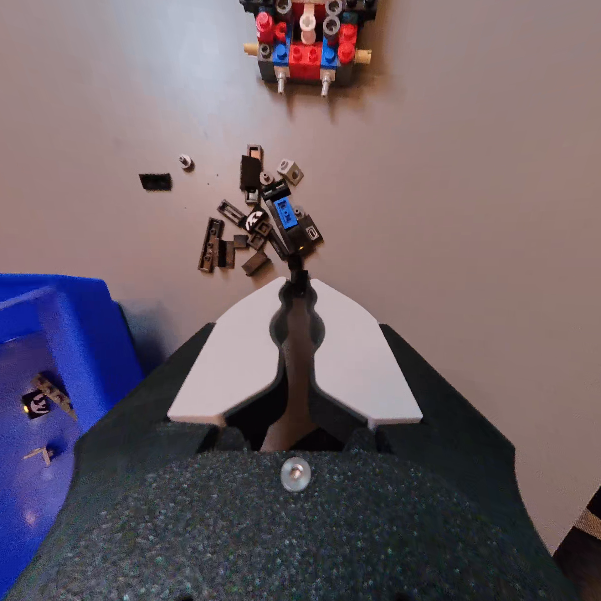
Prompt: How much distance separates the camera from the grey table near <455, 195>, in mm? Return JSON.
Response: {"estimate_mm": 140}

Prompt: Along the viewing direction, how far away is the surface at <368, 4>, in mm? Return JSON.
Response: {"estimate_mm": 112}

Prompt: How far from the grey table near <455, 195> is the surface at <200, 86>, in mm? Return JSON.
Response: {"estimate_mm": 157}

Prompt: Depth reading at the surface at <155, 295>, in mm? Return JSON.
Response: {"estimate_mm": 156}

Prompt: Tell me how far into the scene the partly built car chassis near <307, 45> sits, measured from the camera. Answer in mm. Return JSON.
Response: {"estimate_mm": 129}

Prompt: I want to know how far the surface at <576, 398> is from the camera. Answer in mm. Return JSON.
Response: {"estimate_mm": 143}

